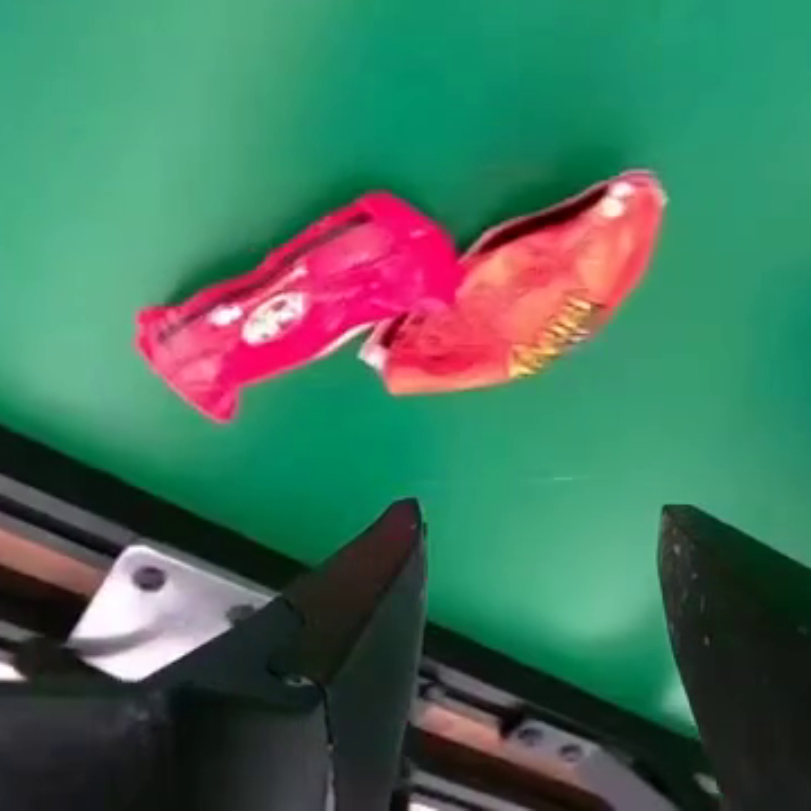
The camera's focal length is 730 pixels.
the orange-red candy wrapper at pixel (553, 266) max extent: 83 mm
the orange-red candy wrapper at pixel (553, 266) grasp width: 35 mm
